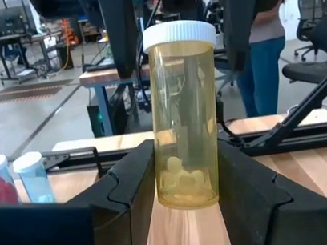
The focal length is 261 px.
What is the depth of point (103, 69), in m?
1.647
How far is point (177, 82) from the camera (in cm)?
9.3
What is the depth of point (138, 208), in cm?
6.3
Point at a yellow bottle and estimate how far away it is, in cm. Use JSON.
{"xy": [182, 114], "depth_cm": 9.3}
